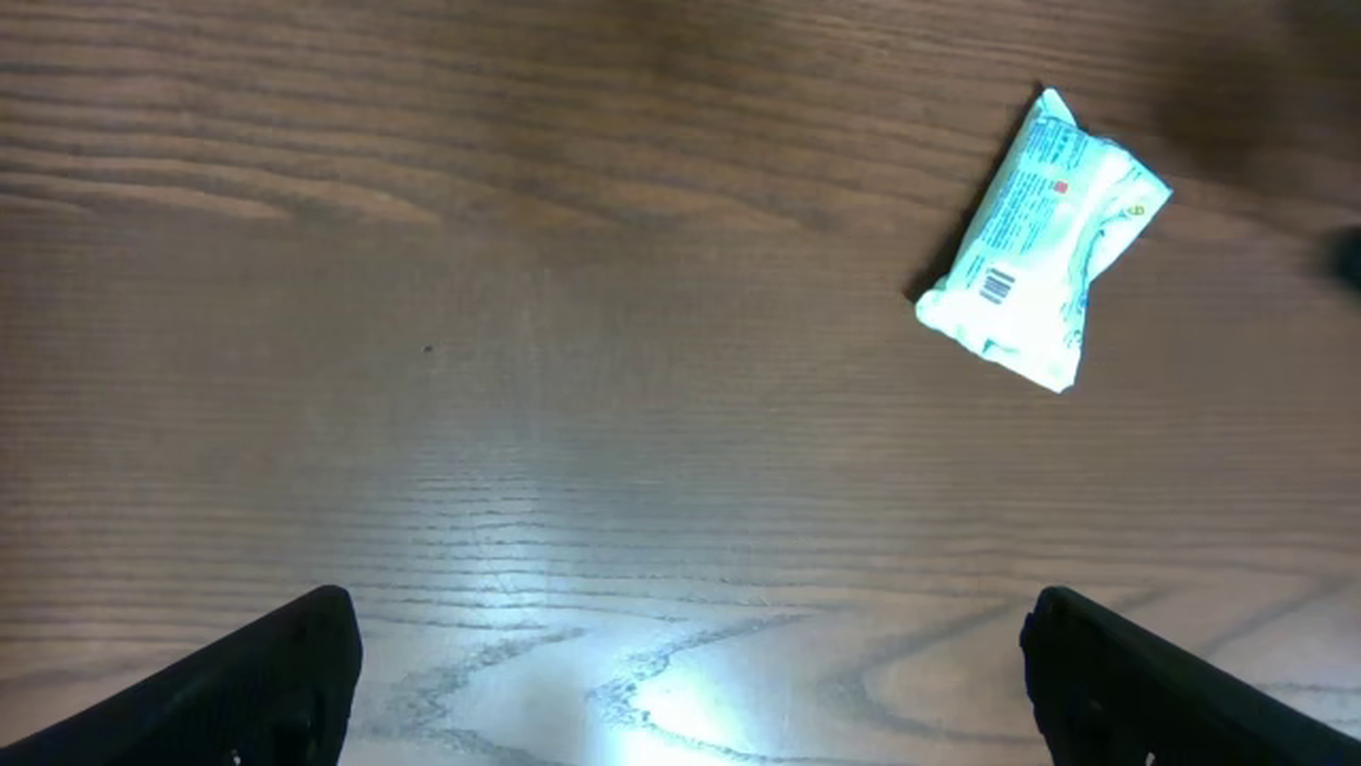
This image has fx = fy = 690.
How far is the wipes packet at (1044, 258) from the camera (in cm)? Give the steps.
Real size ≈ 11.1 cm
Endpoints: (985, 359), (1112, 143)
Size in the image = sqrt((1112 - 985)^2 + (359 - 143)^2) = 251 px
Distance = focal length * real size / size in the image = 690 * 11.1 / 251 = 30.5 cm
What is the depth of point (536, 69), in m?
0.30
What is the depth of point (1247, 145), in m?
0.35
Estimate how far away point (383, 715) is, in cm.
30.6
